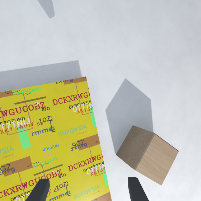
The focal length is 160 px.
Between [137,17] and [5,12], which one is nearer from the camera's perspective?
[5,12]

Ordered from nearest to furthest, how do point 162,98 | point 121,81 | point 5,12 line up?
point 5,12, point 121,81, point 162,98

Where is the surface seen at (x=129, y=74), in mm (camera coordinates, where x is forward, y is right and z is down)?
(257, 47, -42)

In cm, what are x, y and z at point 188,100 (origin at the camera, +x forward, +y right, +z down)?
(30.7, 16.9, 0.0)

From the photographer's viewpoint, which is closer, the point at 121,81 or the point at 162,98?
the point at 121,81

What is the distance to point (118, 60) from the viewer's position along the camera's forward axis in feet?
0.815

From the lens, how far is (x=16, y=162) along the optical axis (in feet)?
0.619

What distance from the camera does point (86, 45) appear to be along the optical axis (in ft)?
0.751

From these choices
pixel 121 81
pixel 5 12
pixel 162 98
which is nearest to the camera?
pixel 5 12

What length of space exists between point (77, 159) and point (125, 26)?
0.211 meters

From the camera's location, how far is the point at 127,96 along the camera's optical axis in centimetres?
25.8

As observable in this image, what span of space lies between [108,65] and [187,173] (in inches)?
10.47

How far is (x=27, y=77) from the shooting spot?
203mm

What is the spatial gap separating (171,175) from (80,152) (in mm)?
195

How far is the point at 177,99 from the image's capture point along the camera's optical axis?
0.297 m

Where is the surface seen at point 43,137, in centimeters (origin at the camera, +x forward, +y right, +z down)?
(19.8, -7.1, 4.6)

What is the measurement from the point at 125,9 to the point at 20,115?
21.5 centimetres

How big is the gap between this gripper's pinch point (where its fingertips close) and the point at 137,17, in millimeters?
246

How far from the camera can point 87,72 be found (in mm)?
231

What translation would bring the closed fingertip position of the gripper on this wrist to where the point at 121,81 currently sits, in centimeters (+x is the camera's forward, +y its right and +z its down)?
(11.9, 4.4, -9.8)

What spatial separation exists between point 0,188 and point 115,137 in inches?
6.34

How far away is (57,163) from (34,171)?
2.9 centimetres

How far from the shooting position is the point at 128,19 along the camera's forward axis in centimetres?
25.1

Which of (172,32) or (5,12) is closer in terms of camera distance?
(5,12)

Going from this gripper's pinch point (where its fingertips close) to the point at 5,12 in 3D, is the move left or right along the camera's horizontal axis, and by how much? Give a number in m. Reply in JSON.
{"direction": "left", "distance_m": 0.104}

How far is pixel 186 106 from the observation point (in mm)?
306
